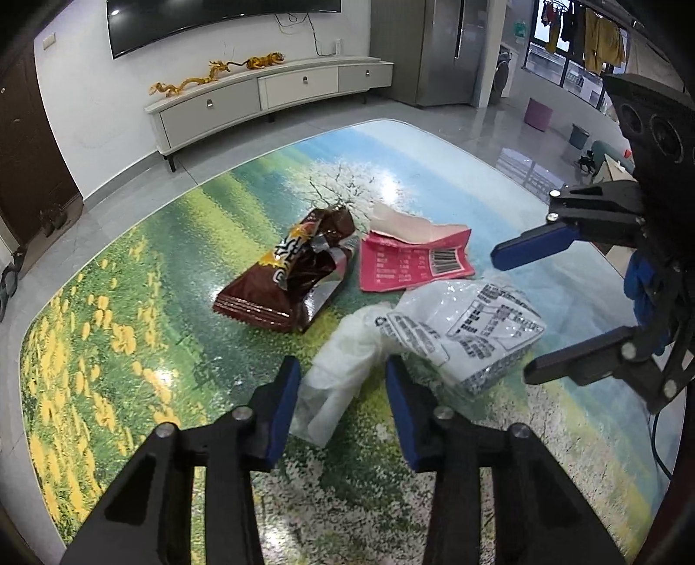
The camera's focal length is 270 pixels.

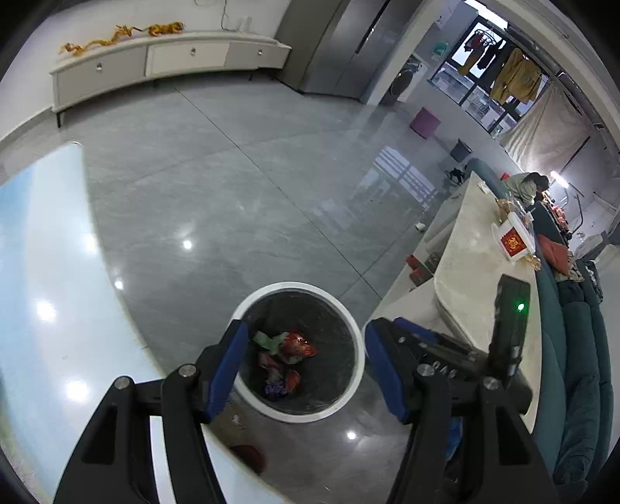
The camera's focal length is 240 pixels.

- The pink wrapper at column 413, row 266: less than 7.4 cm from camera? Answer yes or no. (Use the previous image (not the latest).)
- no
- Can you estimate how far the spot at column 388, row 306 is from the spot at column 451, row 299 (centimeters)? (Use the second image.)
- around 28.8 cm
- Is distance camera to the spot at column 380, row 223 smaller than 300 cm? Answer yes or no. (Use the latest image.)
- yes
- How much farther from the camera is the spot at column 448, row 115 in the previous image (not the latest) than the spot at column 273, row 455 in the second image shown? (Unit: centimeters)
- 131.9 cm
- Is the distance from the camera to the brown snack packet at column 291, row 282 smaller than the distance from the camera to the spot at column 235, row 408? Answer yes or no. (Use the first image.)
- no
